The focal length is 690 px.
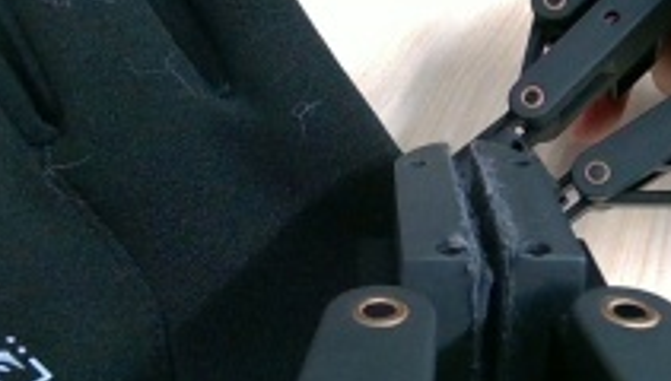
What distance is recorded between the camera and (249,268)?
0.153 meters

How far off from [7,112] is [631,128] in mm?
134

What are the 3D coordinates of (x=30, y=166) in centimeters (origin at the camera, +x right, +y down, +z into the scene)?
(-6.1, -0.5, 14.6)

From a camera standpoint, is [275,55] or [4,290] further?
[275,55]

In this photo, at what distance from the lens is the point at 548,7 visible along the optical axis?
0.148 meters

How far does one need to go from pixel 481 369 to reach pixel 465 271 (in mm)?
13

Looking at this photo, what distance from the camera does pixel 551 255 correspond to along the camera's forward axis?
79mm

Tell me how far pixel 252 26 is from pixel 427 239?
104 millimetres

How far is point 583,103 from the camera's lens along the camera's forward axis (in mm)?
151

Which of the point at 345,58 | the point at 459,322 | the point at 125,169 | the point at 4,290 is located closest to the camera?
the point at 459,322

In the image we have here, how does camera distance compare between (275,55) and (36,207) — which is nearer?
(36,207)

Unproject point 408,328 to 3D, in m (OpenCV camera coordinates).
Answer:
(0.007, 0.014, 0.069)

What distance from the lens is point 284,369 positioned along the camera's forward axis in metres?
0.142

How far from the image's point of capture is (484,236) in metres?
0.089

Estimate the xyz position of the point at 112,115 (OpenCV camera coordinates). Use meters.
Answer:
(-0.050, -0.017, 0.162)

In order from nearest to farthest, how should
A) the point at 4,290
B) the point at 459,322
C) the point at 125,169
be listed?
the point at 459,322 < the point at 4,290 < the point at 125,169

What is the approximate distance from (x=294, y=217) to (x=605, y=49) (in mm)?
79

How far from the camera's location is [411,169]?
104mm

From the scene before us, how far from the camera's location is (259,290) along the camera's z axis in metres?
0.151

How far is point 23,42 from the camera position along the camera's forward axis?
169 mm

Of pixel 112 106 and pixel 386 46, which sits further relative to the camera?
pixel 386 46

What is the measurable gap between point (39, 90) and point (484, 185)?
0.384 feet
